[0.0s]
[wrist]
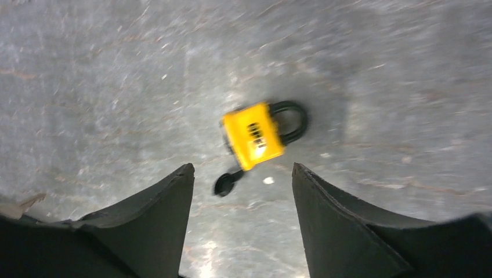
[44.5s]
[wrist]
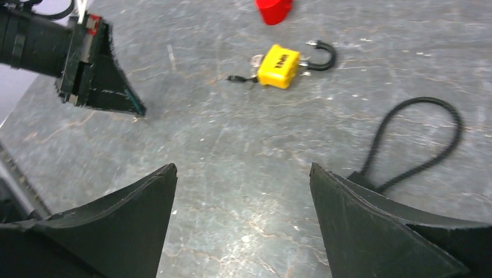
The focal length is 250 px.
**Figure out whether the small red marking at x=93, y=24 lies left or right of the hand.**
Left.

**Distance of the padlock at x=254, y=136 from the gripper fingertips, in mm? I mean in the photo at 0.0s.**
Approximately 47 mm.

